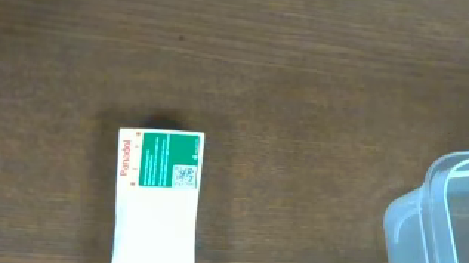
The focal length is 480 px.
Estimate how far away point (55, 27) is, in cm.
33.2
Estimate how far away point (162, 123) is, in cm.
32.3
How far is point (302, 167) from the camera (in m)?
0.33
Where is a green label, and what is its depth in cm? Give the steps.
Pixel: (169, 149)
Edge pixels: (140, 158), (198, 163)
Size in pixels = sqrt((198 - 140)^2 + (163 - 158)^2) = 58 px
Actual size: about 3.4 cm
Depth = focal length * actual size / size in pixels = 480 * 3.4 / 58 = 28.1 cm
